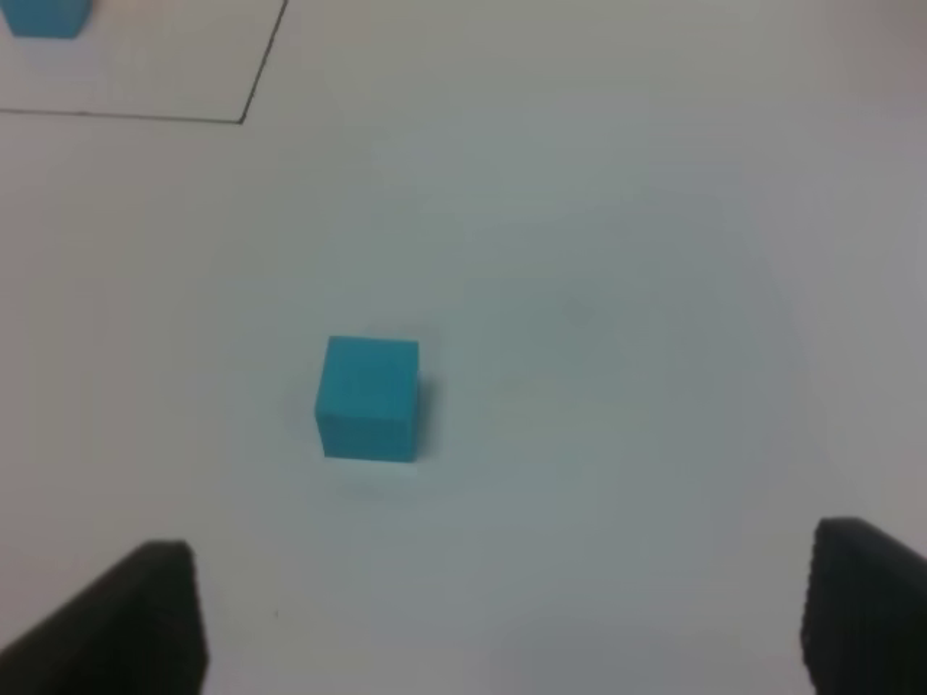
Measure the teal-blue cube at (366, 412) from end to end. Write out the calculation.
Physical size ≈ 5.2 cm
Edges: (363, 458), (371, 339)
Size in the image = √((371 − 363)² + (458 − 339)²) = 119 px
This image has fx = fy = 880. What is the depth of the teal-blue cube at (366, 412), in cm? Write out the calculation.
Distance = focal length × physical size / size in the image = 880 × 5.2 / 119 = 38.5 cm
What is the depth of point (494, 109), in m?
0.547
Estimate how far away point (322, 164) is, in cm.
51.1
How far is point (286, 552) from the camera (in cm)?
36.6
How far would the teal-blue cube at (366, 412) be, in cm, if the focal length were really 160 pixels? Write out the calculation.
Distance = focal length × physical size / size in the image = 160 × 5.2 / 119 = 7.0 cm
